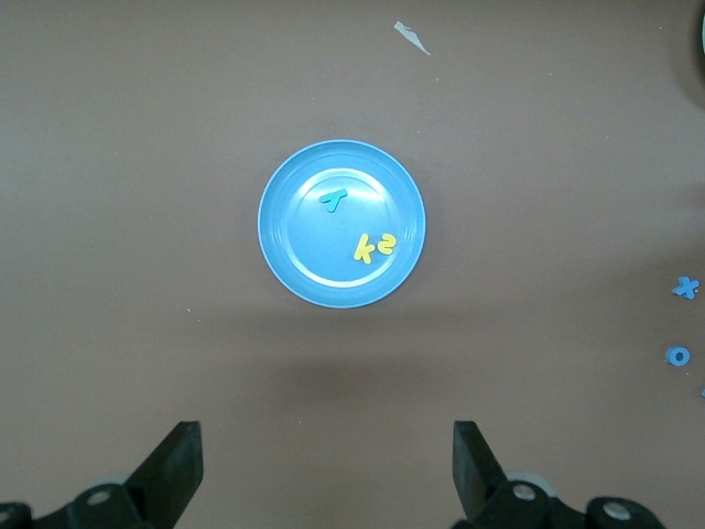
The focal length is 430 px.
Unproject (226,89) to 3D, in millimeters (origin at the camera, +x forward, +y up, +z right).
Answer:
(510, 216, -156)

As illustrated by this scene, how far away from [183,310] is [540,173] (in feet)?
1.561

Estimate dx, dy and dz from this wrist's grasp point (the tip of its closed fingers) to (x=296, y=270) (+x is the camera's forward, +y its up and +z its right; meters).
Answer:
(0.359, 0.061, -0.062)

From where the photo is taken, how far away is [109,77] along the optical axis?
1.668ft

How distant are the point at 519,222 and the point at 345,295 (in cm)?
23.4

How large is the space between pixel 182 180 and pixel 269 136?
120mm

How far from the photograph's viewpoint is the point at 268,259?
50.7 centimetres

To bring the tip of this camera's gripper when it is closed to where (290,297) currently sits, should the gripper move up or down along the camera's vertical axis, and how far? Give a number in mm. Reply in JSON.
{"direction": "up", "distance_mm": 28}

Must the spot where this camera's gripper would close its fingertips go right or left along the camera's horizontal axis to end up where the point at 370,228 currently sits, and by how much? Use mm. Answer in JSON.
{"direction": "right", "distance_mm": 28}

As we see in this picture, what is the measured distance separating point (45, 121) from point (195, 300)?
0.281 metres

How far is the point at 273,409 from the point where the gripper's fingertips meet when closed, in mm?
419

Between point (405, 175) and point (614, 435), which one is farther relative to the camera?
point (614, 435)

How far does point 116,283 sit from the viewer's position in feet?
1.759

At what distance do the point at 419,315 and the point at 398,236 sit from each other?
4.11 inches

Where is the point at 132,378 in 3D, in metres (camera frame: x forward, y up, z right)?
(0.550, -0.142, -0.289)

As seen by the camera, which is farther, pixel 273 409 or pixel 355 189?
pixel 273 409

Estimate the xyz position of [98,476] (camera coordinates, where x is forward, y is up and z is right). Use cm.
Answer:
(56.4, -27.7, -34.4)

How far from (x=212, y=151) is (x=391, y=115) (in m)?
0.222

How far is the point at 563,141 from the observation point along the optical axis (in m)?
0.516

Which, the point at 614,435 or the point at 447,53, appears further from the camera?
the point at 614,435

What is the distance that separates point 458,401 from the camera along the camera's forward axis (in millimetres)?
552

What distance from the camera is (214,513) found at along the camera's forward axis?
57.0cm

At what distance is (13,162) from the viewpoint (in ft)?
1.705

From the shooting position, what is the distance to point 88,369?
549 mm

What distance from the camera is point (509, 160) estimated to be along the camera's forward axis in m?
0.519
